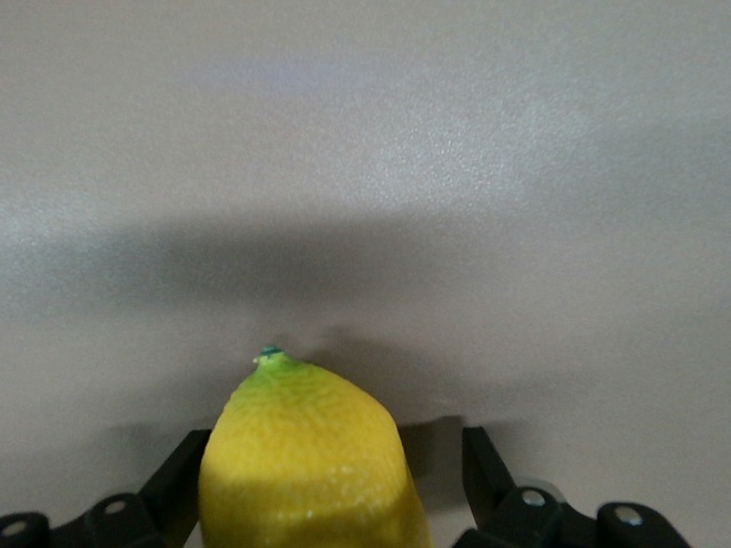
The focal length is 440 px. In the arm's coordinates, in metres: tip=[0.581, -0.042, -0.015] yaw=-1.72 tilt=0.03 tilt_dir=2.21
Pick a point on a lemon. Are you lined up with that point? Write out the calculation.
Lemon: at (305, 468)
Going straight down, the gripper lands at: (339, 436)
Gap right in the image ≈ -0.003 m
Gap up in the image ≈ 0.022 m (measured parallel to the ground, though from here the point appears below the landing spot)
Image right, in the arm's axes = (cos(yaw), sin(yaw)) = (cos(-1.72), sin(-1.72)) = (-0.149, -0.989)
Image up, in the arm's axes = (-sin(yaw), cos(yaw)) = (0.989, -0.149)
Move = gap right × image right + gap up × image up = -0.003 × (-0.149, -0.989) + 0.022 × (0.989, -0.149) = (0.022, 0.000) m
Goal = tip + move = (0.581, -0.042) + (0.022, 0.000) = (0.603, -0.042) m
Distance to move = √(0.022² + 0.000²) = 0.022 m
Lined up (within 0.02 m)? 0.022 ≥ 0.02, so no
